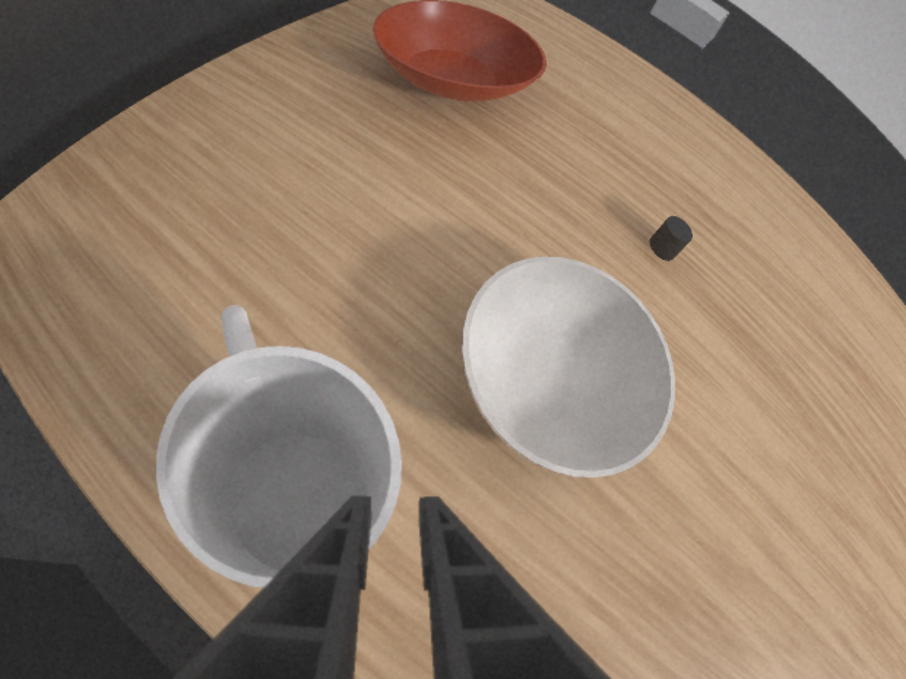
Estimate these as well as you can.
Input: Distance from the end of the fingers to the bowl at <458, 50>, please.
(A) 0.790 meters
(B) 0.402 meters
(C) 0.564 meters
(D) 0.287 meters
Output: B
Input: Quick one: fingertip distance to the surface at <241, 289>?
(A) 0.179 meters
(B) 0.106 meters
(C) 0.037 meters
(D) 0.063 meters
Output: A
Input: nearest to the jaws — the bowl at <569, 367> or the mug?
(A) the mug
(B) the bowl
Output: A
